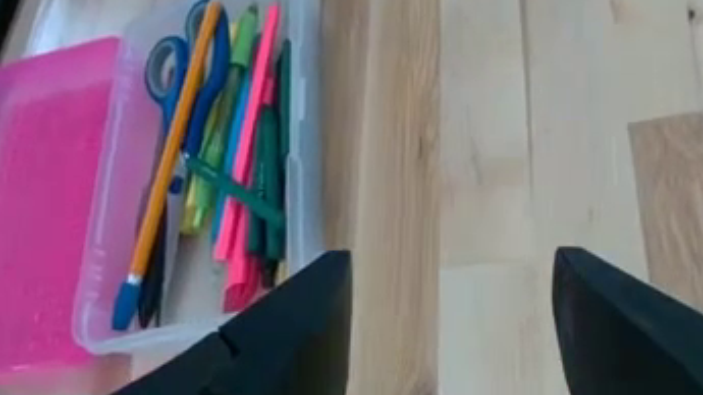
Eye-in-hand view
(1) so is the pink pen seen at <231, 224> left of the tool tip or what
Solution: Yes
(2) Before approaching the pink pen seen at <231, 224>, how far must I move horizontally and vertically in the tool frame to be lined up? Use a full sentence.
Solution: To line the gripper up with the pink pen seen at <231, 224> in its own frame, it should move 9.4 cm to the left and 8.6 cm down.
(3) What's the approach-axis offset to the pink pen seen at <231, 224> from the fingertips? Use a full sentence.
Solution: Moving straight along its axis, the tool tip reaches the level of the pink pen seen at <231, 224> after 20.7 cm.
